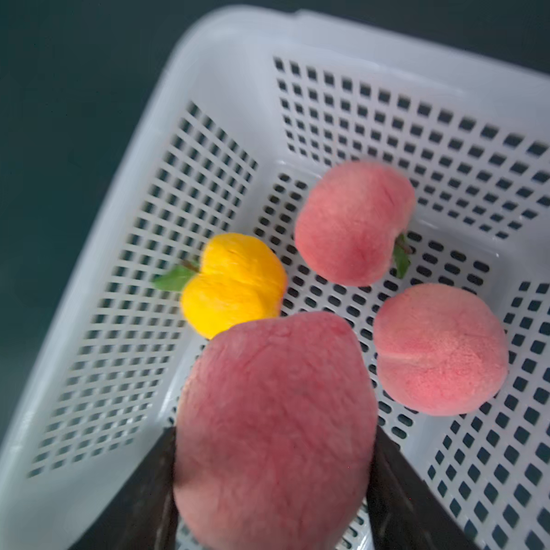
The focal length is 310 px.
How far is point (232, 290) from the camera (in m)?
0.190
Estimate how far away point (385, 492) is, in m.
0.076
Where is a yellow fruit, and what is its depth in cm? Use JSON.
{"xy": [234, 293], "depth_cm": 19.0}
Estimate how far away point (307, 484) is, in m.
0.074
